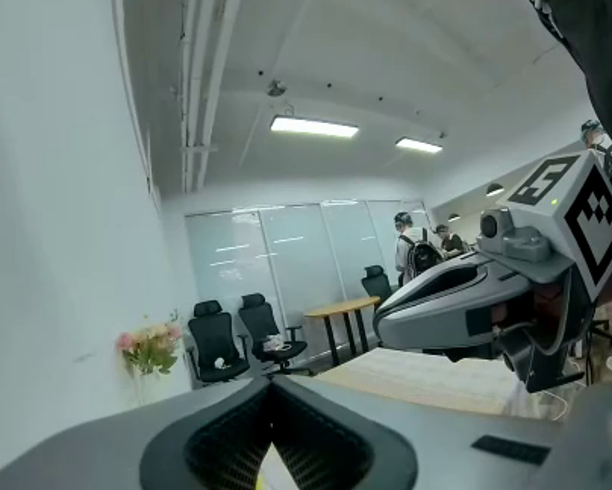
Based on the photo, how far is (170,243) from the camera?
2.509 metres

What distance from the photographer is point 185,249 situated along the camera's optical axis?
8.476ft

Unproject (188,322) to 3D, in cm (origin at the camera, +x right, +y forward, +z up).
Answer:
(-134.2, 229.8, -89.2)

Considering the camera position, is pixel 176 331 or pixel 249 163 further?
pixel 249 163

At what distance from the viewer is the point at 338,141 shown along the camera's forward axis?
379.6cm

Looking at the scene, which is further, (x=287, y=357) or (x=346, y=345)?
(x=346, y=345)

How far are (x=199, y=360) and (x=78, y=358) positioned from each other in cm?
229.1

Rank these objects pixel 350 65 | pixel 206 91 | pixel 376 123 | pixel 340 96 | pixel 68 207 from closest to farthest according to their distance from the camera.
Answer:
pixel 68 207 → pixel 206 91 → pixel 350 65 → pixel 340 96 → pixel 376 123

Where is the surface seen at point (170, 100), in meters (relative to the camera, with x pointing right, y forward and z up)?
(-1.442, 2.088, 1.689)

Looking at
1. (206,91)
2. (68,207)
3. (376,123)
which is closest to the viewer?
(68,207)

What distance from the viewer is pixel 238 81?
2.374 m

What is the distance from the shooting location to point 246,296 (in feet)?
9.002

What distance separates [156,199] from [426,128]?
16.564 ft

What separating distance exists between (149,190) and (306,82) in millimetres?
2525

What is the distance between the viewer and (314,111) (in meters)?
3.149

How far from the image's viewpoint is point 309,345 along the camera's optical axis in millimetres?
3049

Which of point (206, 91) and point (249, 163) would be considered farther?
point (249, 163)

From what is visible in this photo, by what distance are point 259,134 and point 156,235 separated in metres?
2.169

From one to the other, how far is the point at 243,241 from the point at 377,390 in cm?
267.9

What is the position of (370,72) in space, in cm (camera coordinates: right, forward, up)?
(96.6, 283.3, 238.3)

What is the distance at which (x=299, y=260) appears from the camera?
3322mm

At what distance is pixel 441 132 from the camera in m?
4.606

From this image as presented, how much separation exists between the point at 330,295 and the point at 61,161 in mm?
3384
